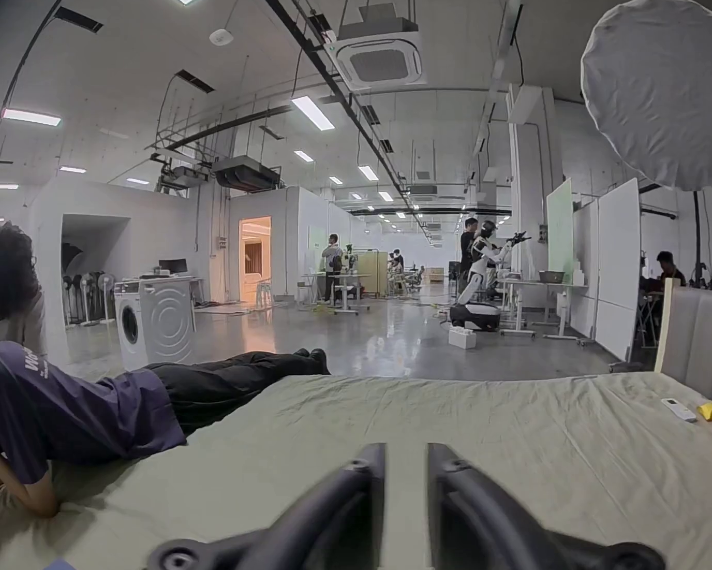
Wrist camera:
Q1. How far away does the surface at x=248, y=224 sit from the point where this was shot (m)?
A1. 7.58 meters

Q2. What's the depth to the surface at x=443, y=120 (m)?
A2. 6.19 meters

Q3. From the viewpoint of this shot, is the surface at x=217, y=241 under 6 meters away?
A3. No

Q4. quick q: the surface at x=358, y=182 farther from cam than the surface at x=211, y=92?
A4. Yes

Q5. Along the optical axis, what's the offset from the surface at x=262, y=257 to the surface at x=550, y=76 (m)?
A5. -3.60 meters

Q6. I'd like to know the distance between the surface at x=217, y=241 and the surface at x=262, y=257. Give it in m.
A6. 1.30 meters

